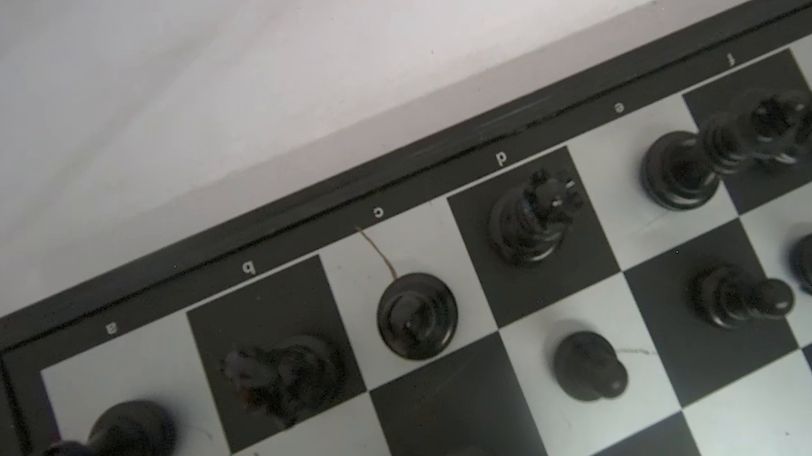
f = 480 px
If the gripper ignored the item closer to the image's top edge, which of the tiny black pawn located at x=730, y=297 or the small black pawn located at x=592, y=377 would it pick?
The small black pawn.
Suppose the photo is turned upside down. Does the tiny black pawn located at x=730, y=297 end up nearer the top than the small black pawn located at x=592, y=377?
No.
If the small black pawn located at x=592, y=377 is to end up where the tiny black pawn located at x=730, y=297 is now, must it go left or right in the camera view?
Right.
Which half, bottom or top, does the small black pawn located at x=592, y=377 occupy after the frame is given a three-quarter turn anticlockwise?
Bottom.
